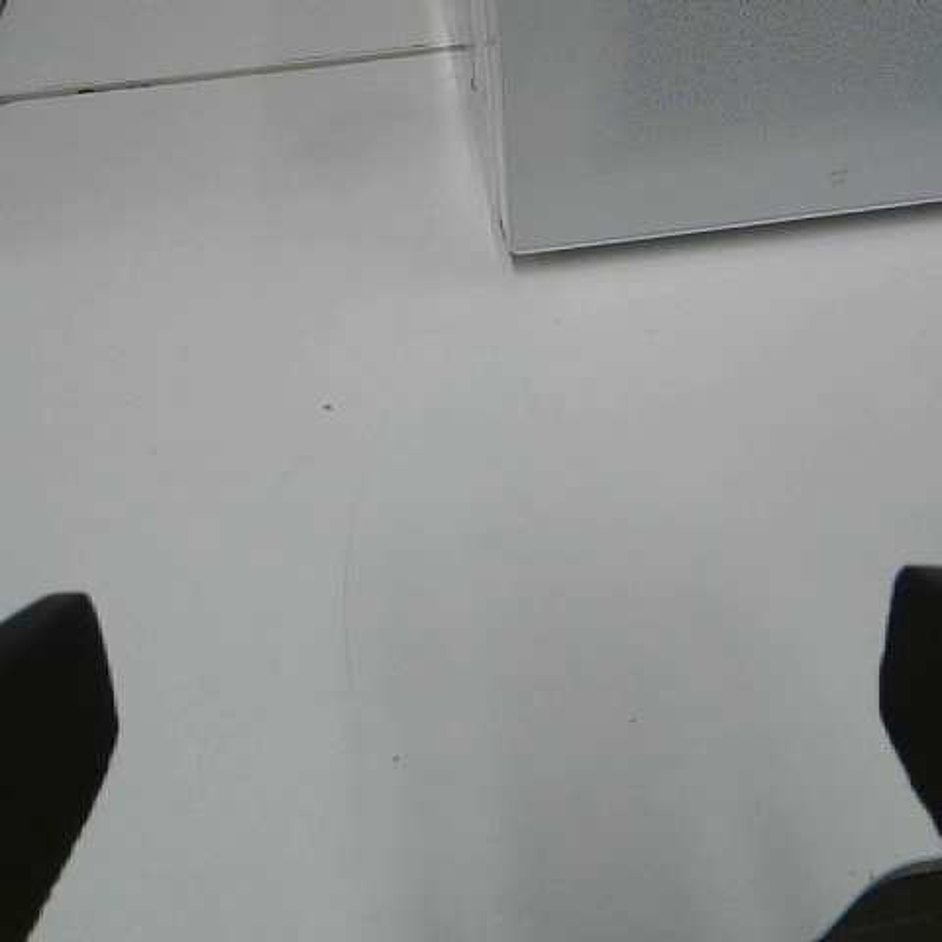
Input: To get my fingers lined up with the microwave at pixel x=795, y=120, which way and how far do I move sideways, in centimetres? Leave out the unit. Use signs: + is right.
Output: 15.0
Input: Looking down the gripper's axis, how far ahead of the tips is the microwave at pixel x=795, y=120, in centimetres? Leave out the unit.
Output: 39.3
